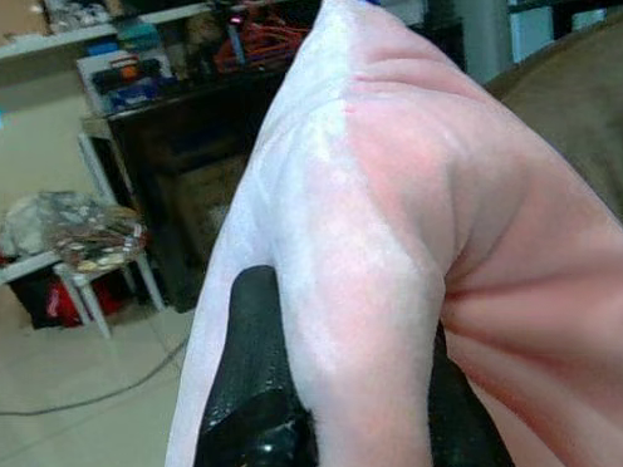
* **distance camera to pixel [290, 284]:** 0.064 metres
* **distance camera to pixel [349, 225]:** 0.064 metres
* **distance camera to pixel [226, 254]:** 0.109 metres
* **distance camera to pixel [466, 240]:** 0.084 metres
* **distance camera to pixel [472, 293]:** 0.098 metres
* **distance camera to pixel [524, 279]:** 0.098 metres
